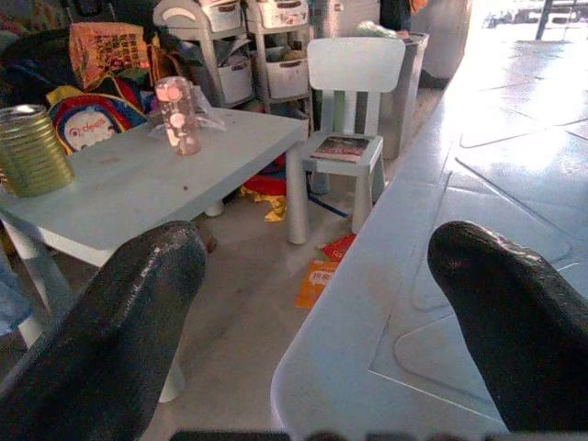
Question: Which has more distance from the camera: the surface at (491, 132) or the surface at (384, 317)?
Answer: the surface at (491, 132)

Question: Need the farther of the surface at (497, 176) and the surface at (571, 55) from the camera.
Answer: the surface at (571, 55)

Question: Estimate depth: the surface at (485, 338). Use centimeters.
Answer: roughly 8.2 cm

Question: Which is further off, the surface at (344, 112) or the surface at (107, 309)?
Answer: the surface at (344, 112)

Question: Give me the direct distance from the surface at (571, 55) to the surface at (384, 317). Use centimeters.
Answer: roughly 60.5 cm

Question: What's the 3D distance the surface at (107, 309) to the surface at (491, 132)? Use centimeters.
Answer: roughly 31.3 cm

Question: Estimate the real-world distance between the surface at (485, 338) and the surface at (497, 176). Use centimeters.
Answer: roughly 18.1 cm

